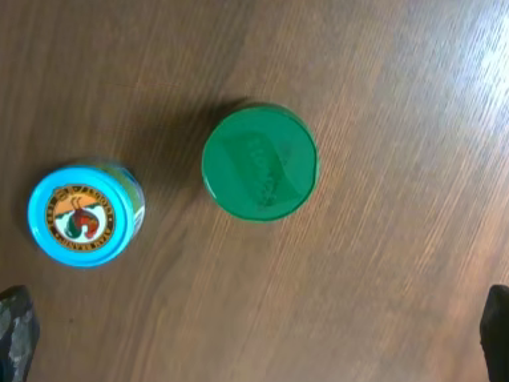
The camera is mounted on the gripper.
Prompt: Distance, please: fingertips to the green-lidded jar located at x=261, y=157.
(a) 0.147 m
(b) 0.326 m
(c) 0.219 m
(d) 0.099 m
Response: a

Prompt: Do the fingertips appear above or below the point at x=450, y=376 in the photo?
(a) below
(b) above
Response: b

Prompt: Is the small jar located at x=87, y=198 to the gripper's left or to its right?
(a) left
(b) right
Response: a

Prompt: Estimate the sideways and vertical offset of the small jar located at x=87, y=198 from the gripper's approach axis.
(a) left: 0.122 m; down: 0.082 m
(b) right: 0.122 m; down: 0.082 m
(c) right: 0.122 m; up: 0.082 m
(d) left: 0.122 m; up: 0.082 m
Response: a

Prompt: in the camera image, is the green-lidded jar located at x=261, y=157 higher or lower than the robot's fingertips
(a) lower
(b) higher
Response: b

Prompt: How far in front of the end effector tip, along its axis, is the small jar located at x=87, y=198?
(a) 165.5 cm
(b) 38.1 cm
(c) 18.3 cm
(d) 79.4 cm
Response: c

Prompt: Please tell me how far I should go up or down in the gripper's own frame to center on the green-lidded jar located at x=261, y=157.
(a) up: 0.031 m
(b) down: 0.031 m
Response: b

